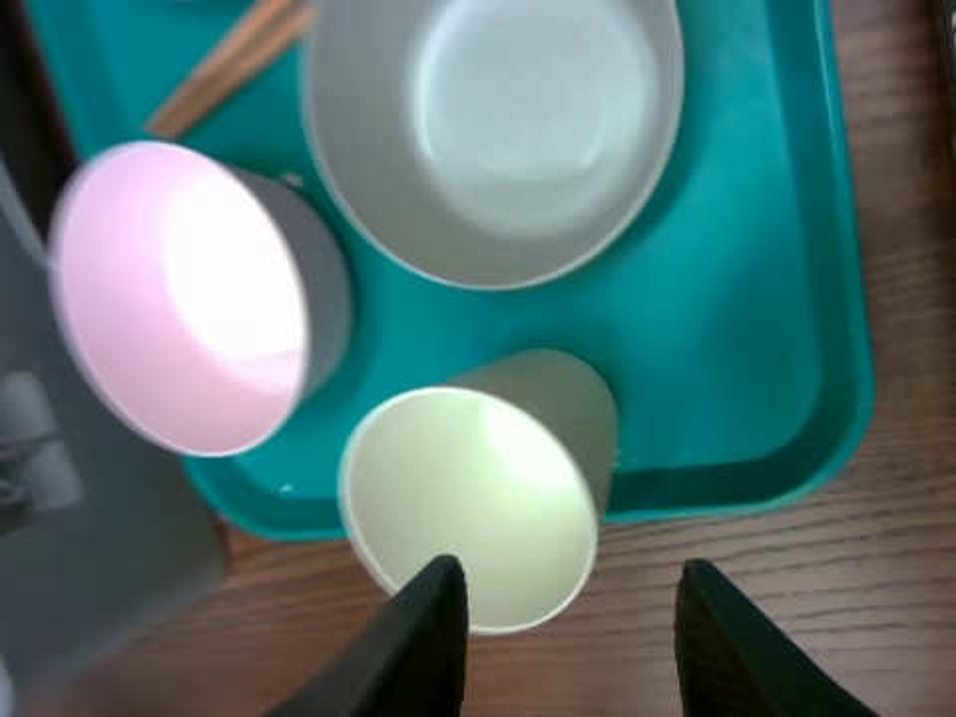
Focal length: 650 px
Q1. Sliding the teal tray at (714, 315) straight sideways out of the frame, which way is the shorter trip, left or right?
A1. Right

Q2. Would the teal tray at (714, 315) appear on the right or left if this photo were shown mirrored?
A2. Left

